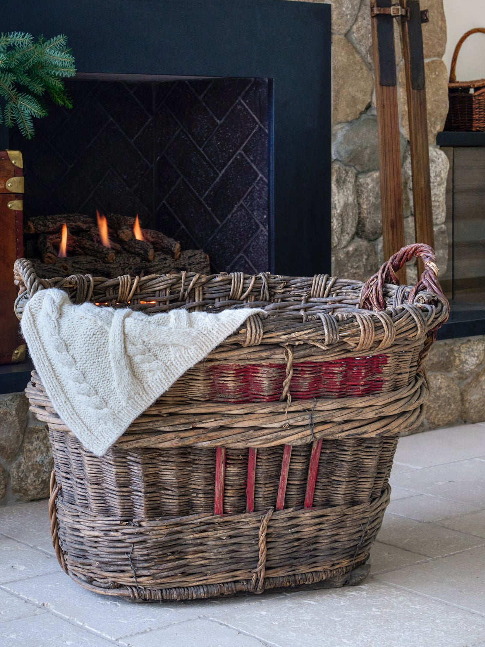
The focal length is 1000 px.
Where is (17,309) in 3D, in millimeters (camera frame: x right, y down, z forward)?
(-407, -25, 1805)

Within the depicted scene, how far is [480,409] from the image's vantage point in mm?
3298

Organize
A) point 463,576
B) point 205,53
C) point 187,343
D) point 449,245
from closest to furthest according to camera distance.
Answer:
point 187,343
point 463,576
point 205,53
point 449,245

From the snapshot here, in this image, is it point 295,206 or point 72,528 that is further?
point 295,206

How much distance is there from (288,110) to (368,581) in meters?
1.69

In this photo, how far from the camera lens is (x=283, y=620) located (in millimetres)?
1735

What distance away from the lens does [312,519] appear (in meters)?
1.83

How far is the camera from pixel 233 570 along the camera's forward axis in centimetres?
180

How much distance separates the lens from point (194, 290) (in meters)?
2.22

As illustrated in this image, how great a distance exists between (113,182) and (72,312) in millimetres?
1765

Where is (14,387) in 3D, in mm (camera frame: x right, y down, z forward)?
(-552, 154, 2414)

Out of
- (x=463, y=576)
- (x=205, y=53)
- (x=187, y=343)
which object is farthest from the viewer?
(x=205, y=53)

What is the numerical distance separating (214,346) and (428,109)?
216 cm

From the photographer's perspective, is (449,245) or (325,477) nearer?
(325,477)

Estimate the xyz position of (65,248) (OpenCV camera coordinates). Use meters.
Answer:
(-0.53, -0.22, 2.96)

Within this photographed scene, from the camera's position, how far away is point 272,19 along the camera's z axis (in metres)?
3.07

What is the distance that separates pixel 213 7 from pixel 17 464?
4.73ft

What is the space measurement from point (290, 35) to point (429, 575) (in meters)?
1.82

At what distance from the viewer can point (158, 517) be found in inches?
69.3

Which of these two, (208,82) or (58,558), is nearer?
(58,558)

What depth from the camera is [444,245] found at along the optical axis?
3605mm

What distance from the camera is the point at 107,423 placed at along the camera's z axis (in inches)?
64.8

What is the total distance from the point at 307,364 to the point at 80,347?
0.39 m
